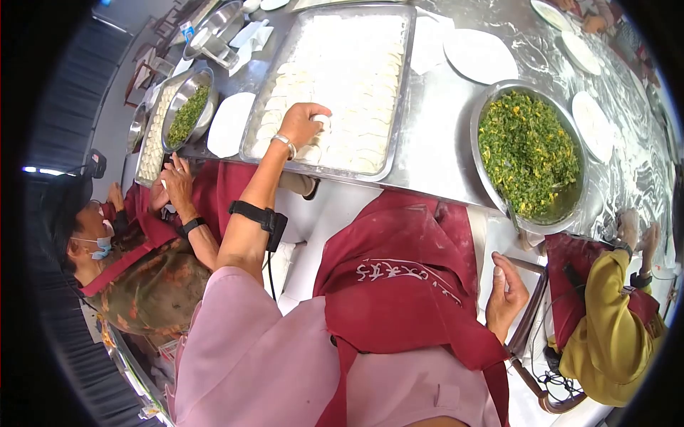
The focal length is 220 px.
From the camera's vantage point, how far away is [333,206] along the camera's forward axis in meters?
1.033

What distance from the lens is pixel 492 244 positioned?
37.24 inches

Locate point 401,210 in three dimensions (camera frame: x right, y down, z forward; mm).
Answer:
(93, -6, 458)

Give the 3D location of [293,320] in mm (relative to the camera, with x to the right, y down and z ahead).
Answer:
(-64, 106, 194)

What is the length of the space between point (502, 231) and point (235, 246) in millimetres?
1083

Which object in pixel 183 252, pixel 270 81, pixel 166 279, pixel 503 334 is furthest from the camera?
pixel 270 81

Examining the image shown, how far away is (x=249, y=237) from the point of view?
277 millimetres

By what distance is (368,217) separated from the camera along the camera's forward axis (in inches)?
18.37

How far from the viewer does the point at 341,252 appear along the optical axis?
44.3 cm

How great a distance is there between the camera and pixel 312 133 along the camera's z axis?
1.179ft

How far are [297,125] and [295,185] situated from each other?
1.841 feet

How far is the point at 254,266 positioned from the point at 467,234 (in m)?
0.429

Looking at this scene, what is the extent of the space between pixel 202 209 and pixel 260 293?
0.481 meters

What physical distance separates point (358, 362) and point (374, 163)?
0.324 m

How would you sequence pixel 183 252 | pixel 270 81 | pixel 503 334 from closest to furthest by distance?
pixel 503 334 < pixel 183 252 < pixel 270 81

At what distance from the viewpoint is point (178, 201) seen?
0.411 metres

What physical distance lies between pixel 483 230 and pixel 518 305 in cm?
24.2

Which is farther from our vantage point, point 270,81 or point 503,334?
point 270,81

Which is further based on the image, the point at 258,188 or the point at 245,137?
the point at 245,137

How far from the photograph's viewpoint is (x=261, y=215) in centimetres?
29.6

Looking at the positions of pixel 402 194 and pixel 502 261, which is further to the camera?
pixel 402 194

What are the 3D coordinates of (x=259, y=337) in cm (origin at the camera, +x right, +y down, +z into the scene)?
(-8.5, 10.7, 15.4)

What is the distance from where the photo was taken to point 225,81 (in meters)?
0.508
